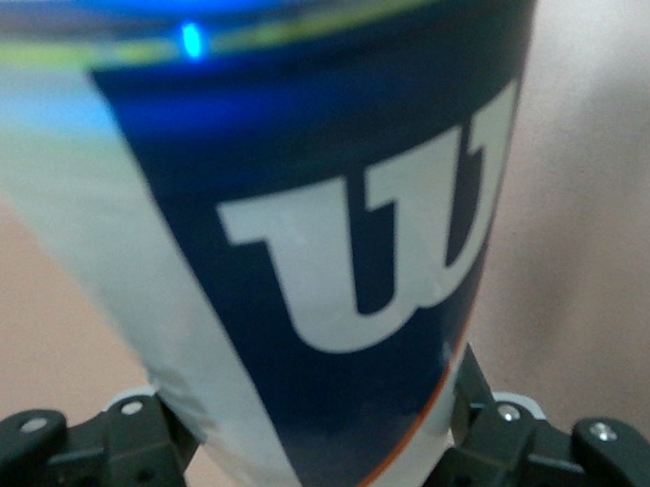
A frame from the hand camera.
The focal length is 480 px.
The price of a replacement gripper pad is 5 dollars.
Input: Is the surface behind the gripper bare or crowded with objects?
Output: Mostly bare
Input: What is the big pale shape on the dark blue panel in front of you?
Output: A stylised letter W
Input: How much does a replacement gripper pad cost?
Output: A replacement gripper pad costs 5 dollars.
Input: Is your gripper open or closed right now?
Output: My gripper is open, with its two black jaws apart on either side of an object.
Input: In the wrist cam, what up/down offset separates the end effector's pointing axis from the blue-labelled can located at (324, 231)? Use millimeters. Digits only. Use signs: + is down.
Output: -67
